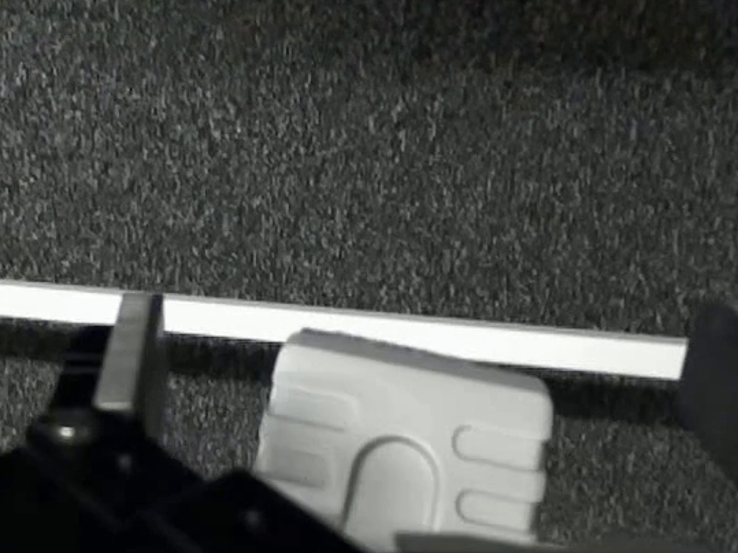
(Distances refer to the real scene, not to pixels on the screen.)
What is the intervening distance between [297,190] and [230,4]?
183 mm

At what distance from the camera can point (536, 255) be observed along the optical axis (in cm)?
89.5

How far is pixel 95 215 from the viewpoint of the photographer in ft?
2.989

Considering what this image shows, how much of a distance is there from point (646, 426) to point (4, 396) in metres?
0.648

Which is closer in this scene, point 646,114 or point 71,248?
point 646,114

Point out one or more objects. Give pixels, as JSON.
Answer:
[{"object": "eraser", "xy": [405, 416]}]

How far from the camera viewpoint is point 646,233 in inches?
34.86

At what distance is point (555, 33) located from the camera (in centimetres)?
85.1

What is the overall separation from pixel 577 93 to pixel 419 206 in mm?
166

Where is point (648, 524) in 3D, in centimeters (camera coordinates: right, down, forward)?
(26.3, 23.9, 95.0)

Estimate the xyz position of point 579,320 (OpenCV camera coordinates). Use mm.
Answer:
(190, 41, 906)

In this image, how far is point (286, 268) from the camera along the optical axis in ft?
2.989

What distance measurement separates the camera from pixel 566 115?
866 millimetres

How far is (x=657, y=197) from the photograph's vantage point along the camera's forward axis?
0.878 m

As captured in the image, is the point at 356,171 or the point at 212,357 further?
the point at 212,357

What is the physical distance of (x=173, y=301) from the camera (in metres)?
0.721

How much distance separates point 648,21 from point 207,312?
1.480 feet
